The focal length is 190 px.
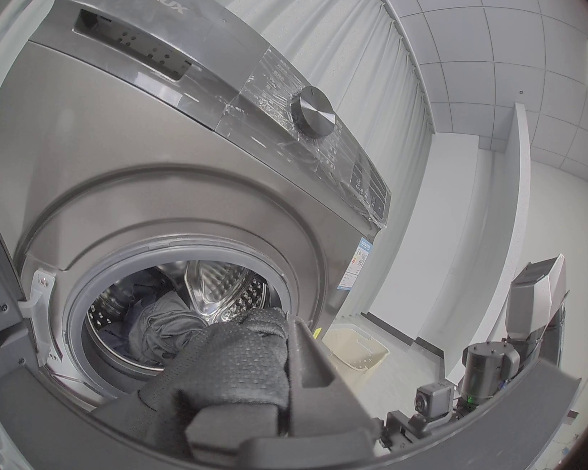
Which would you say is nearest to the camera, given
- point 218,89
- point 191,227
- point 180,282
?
point 218,89

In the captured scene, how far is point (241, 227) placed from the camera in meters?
0.199

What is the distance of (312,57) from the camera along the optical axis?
71.6cm

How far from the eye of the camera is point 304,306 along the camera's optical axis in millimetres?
322

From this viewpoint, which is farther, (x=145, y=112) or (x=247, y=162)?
(x=247, y=162)

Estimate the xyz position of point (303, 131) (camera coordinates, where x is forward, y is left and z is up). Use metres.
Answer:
(0.181, -0.012, 0.110)

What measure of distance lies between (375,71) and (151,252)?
1.688 metres

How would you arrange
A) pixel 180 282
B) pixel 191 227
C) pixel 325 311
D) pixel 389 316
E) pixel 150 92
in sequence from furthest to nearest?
pixel 389 316, pixel 180 282, pixel 325 311, pixel 191 227, pixel 150 92

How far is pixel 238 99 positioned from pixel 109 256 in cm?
18.2

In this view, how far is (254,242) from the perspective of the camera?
8.52 inches

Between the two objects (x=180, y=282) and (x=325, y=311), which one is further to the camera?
(x=180, y=282)

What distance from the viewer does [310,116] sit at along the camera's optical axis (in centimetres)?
17.2

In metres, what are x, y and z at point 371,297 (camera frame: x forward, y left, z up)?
(2.261, -0.993, -0.805)

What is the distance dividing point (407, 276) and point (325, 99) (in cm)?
247.3

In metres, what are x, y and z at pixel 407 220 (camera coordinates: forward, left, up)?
(2.195, -1.457, 0.169)

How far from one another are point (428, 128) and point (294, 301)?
3.027 m

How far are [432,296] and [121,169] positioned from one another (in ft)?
8.659

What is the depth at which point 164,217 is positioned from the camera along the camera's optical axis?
14.5cm

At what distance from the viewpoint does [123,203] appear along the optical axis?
0.386ft

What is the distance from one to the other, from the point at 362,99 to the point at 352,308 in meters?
1.993

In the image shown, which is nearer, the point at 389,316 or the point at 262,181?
the point at 262,181

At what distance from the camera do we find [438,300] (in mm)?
1899

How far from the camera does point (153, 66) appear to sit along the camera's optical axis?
85 millimetres
